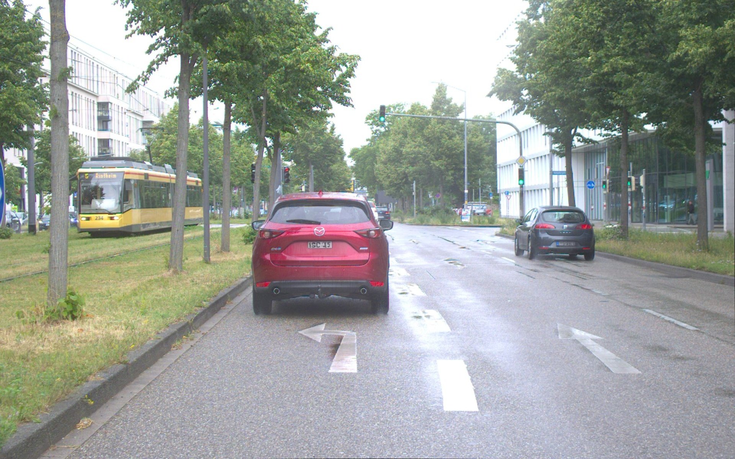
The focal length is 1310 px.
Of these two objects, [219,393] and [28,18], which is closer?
[219,393]

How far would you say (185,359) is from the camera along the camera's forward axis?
12.9 m

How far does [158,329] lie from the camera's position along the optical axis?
13.9 metres

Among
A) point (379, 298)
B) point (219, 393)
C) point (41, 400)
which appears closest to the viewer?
point (41, 400)

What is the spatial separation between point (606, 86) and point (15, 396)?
122 ft

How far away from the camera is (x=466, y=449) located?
27.1 ft

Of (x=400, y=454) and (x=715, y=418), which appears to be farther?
(x=715, y=418)

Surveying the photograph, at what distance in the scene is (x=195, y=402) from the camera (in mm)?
10153

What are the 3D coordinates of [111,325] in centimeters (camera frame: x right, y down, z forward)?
(-276, 109, 1429)

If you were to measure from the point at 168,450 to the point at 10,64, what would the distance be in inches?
1844

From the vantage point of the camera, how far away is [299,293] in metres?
16.6

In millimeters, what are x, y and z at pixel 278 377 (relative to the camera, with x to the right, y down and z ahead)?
(-761, 1333, 11532)

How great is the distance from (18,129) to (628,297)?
35660 millimetres

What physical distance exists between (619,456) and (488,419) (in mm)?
1504

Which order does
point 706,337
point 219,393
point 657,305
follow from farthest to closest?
point 657,305, point 706,337, point 219,393

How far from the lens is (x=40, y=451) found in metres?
7.67

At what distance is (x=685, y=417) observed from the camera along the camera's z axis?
9.47 meters

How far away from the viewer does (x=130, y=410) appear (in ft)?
31.9

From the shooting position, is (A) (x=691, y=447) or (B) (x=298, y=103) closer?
(A) (x=691, y=447)

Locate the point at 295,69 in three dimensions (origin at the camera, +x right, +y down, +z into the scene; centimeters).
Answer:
(-229, -508, 4313)

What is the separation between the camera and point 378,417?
31.3ft

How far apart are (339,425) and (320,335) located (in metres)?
5.94

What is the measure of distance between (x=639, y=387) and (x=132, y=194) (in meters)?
47.6
